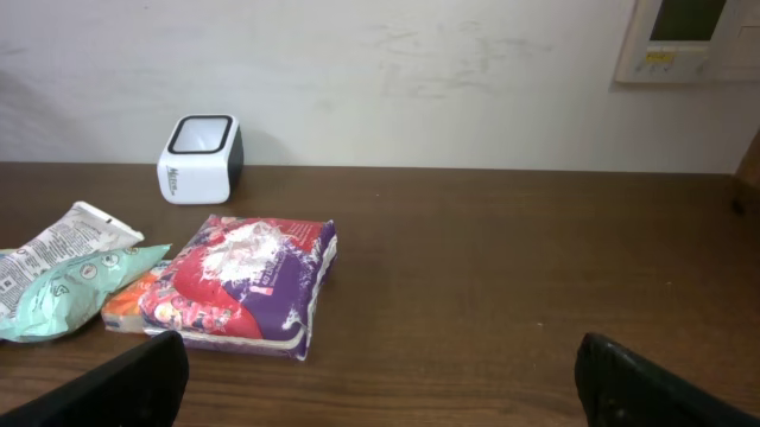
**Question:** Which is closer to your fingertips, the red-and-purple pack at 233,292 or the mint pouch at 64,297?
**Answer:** red-and-purple pack

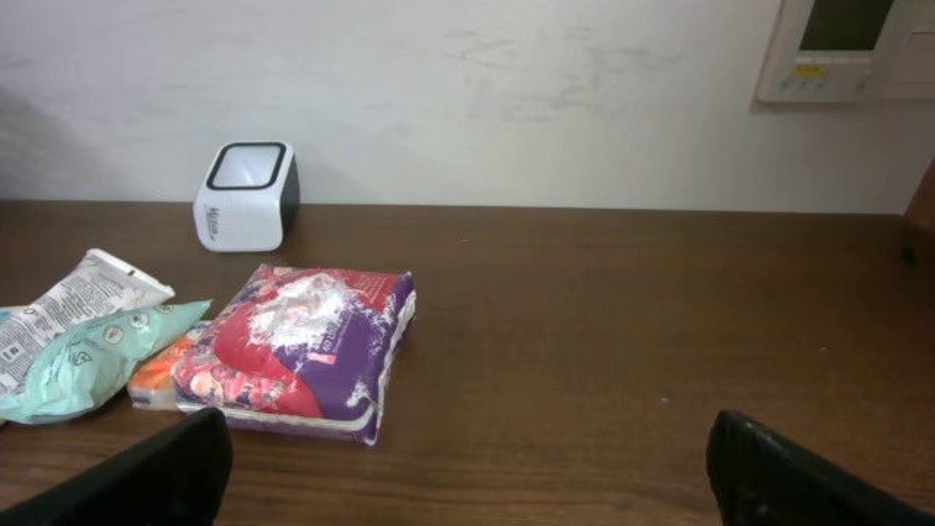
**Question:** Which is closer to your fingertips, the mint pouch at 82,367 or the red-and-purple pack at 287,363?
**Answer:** red-and-purple pack

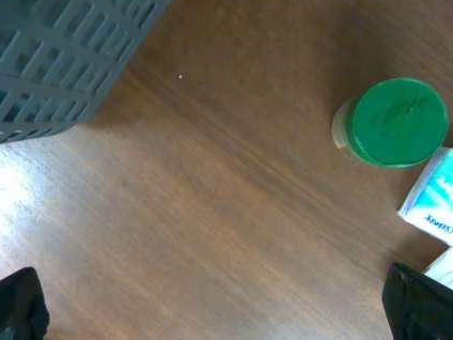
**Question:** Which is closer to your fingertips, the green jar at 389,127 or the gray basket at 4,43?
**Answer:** gray basket

